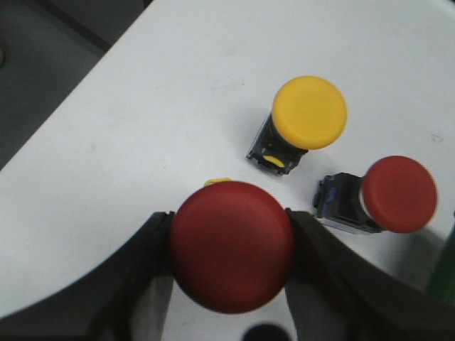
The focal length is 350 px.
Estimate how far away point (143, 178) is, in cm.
23.0
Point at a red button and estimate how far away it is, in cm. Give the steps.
Pixel: (231, 239)
Endpoints: (231, 181), (231, 312)
Apparent size = 312 − 181 = 131 px
Physical size ≈ 3.9 cm
Distance from the camera = focal length × physical size / apparent size = 350 × 3.9 / 131 = 10.4 cm
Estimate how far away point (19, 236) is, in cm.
21.2
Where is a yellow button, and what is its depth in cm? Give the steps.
Pixel: (308, 110)
Endpoints: (271, 112), (346, 112)
Apparent size = 346 − 271 = 75 px
Physical size ≈ 3.8 cm
Distance from the camera = focal length × physical size / apparent size = 350 × 3.8 / 75 = 17.7 cm
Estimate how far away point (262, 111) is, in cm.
25.3
